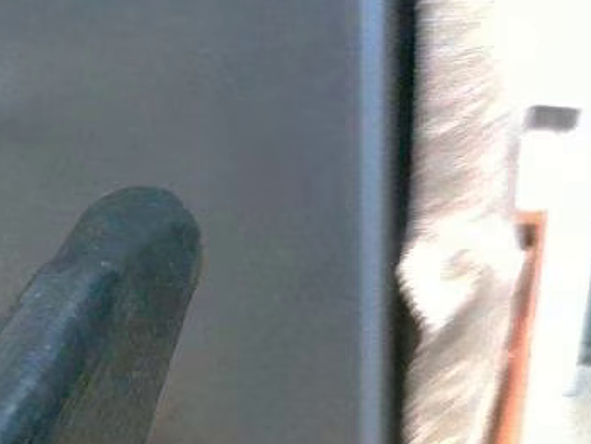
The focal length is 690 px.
Can you measure the spot at (436, 260) to the spot at (403, 378)?
a) 3 cm
b) 6 cm
Answer:
b
Give the depth of the spot at (436, 260) relative to the camera.
a) 55 cm
b) 15 cm
c) 8 cm
d) 29 cm
Answer:
d
Which one is farther, camera-wise: the spot at (358, 55) or the spot at (403, 378)?
a) the spot at (358, 55)
b) the spot at (403, 378)
Answer:
b
Need depth of the spot at (368, 138) from the camera.
a) 12 cm
b) 26 cm
c) 54 cm
d) 114 cm
Answer:
b
